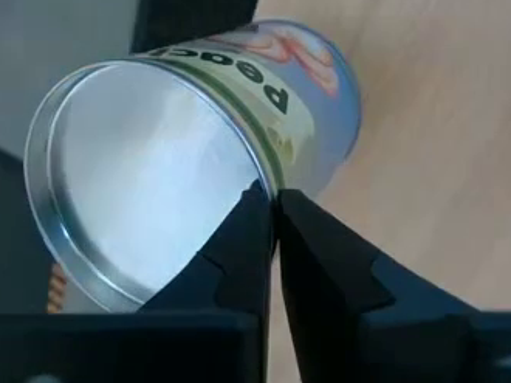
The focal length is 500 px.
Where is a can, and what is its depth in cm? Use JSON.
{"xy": [161, 126], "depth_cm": 12.4}
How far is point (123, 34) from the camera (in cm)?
143.9
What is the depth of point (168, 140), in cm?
12.5
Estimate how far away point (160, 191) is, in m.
0.128
